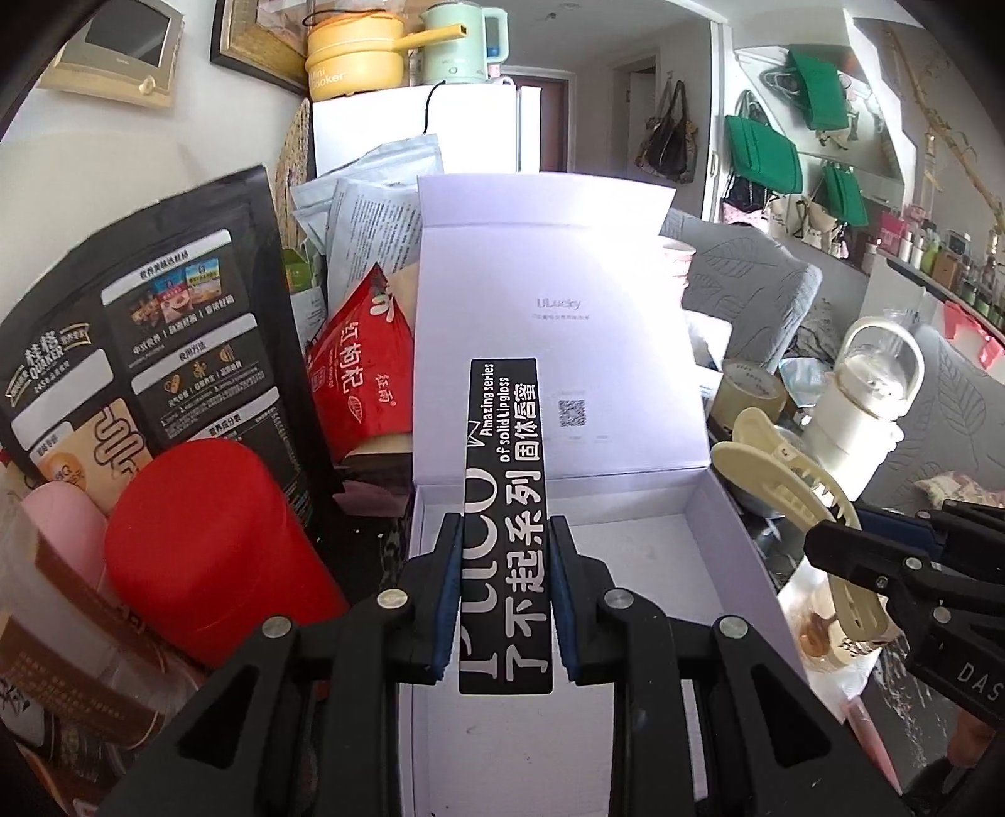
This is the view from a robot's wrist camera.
What's the camera depth reading for the black lip gloss box at (505, 503)? A rough figure will do. Answer: About 12 cm.
what is distance of the open white box at (742, 535) to the camera
A rough figure will do. Answer: About 22 cm.
I'm wondering whether the black lip gloss box at (505, 503) is less wide than 5 cm. Return a boolean. Answer: True
